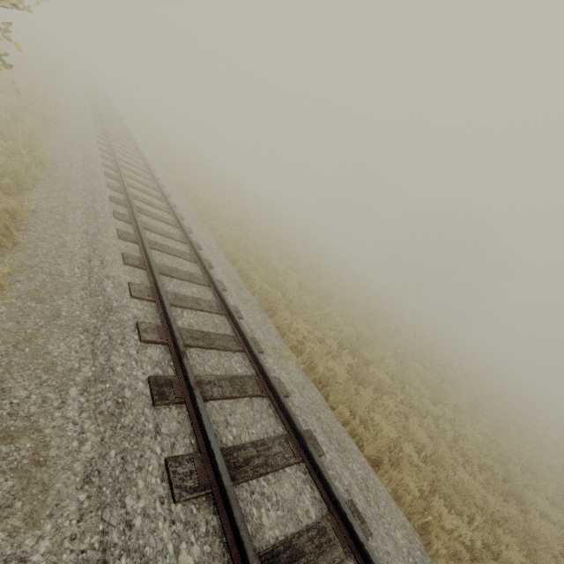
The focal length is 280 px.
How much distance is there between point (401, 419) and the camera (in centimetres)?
829

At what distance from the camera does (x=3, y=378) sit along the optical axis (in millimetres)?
2893

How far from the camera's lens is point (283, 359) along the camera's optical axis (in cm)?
649

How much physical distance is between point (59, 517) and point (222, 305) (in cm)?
435

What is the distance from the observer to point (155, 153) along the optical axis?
20031 millimetres

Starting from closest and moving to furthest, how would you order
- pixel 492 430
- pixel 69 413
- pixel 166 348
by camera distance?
pixel 69 413, pixel 166 348, pixel 492 430

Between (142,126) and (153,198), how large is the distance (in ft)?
73.3

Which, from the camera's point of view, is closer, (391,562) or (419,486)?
(391,562)

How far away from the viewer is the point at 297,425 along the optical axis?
4305mm

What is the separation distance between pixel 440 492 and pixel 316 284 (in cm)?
1066

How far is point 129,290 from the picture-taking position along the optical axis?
499 cm

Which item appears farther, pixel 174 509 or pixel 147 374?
pixel 147 374

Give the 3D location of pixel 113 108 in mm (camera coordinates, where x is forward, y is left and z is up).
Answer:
(23625, 14138, 14507)

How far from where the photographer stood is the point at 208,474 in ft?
10.00

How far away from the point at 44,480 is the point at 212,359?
2.54 meters

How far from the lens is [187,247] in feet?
27.1

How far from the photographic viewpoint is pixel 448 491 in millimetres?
5922

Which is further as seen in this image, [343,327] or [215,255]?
[343,327]

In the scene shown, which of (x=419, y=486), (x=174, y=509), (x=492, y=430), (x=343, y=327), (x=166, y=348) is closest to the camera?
(x=174, y=509)

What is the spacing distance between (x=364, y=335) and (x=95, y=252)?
10689mm

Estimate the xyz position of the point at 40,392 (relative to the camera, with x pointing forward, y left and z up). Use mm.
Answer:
(2959, 2538, -1160)

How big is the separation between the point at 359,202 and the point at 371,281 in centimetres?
3286
